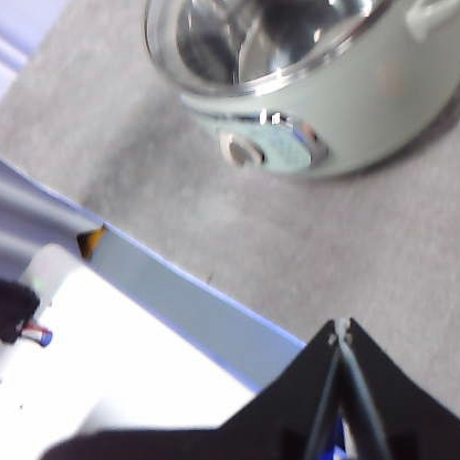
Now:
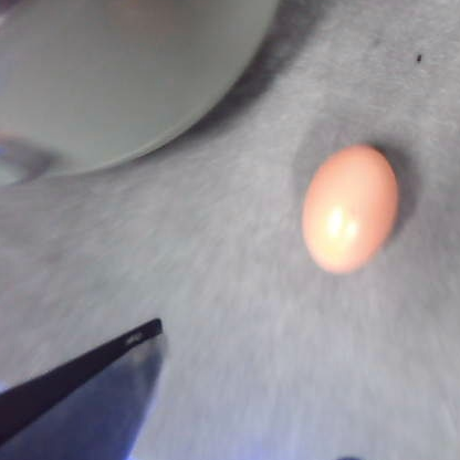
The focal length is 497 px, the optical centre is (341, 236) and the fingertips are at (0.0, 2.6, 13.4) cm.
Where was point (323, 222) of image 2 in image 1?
out of view
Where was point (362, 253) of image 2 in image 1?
out of view
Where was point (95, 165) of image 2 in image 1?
[346, 164]
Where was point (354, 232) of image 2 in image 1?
out of view
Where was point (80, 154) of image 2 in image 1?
[342, 152]
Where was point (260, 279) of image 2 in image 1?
[441, 243]
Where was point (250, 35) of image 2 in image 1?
[442, 95]
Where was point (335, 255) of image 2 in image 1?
out of view
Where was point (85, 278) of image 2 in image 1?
[325, 245]
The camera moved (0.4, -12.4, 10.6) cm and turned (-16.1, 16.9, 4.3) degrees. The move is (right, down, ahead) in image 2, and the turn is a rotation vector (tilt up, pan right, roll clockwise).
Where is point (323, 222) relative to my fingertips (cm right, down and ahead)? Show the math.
Match in image 1: out of view, so can't triangulate
Estimated depth ≈ 22.6 cm
Right of the camera = (x - centre x) × depth / focal length = (323 - 341) × 22.6 / 497 = -0.8 cm
Down from the camera = (y - centre y) × depth / focal length = (222 - 236) × 22.6 / 497 = -0.6 cm
Offset = (right, down, depth) - fingertips = (-0.8, -0.6, 22.6) - (0.0, 2.6, 13.4) = (-0.8, -3.2, 9.2) cm
Is that point where the fingertips would close? no
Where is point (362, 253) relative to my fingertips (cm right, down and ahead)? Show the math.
Match in image 1: out of view, so can't triangulate
Estimated depth ≈ 22.7 cm
Right of the camera = (x - centre x) × depth / focal length = (362 - 341) × 22.7 / 497 = 1.0 cm
Down from the camera = (y - centre y) × depth / focal length = (253 - 236) × 22.7 / 497 = 0.8 cm
Offset = (right, down, depth) - fingertips = (1.0, 0.8, 22.7) - (0.0, 2.6, 13.4) = (1.0, -1.8, 9.3) cm
Is that point where the fingertips would close? no
